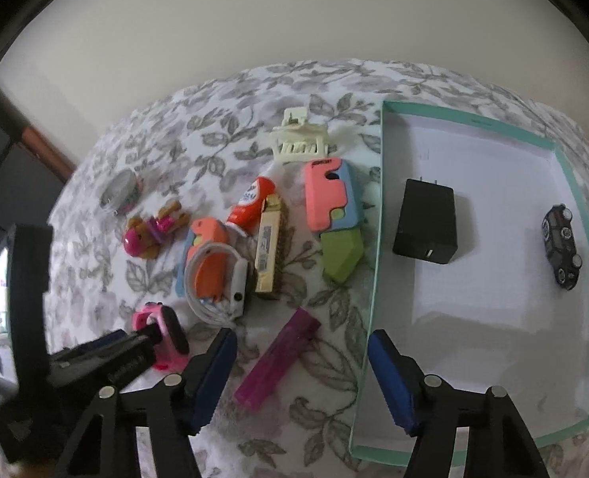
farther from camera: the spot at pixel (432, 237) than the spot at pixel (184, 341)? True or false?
False
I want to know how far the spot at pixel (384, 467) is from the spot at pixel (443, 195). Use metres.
Around 0.194 meters
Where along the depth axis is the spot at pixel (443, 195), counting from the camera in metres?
Around 0.148 meters
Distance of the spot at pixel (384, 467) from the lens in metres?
Around 0.099 meters
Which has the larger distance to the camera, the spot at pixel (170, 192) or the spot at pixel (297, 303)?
The spot at pixel (170, 192)
